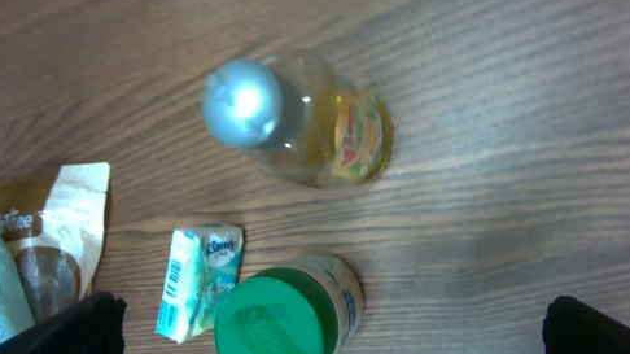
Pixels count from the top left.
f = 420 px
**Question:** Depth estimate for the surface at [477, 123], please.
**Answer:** 26.9 cm

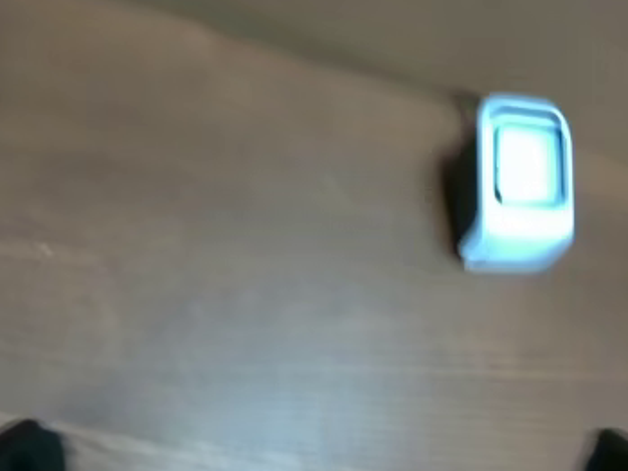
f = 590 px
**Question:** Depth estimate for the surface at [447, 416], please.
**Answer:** 46.2 cm

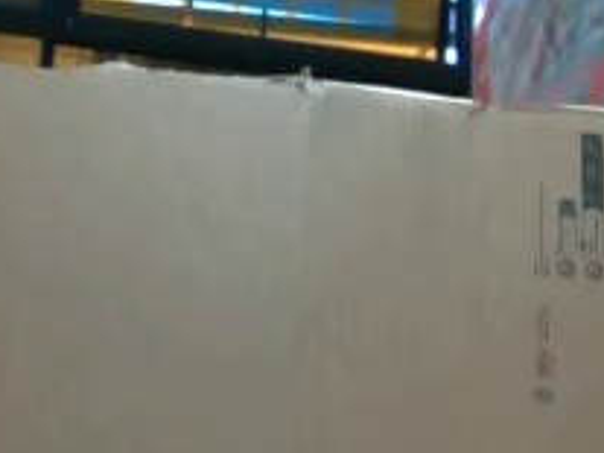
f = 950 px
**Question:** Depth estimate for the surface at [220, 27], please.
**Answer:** 293.7 cm

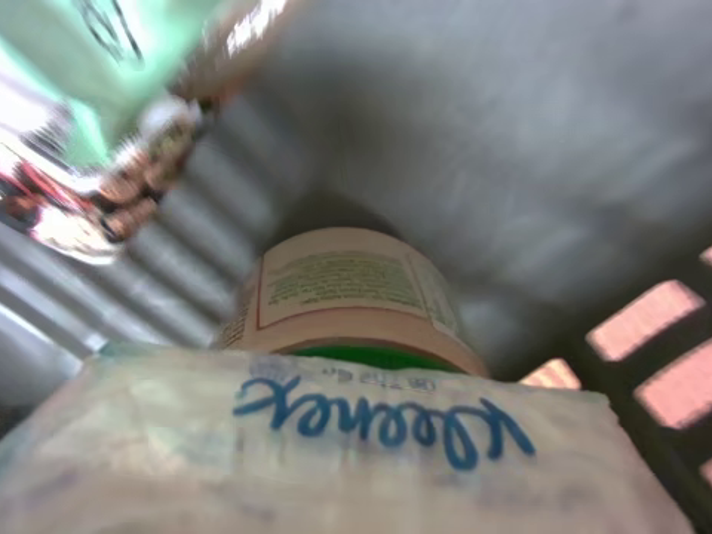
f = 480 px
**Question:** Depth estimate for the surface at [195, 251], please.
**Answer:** 14.4 cm

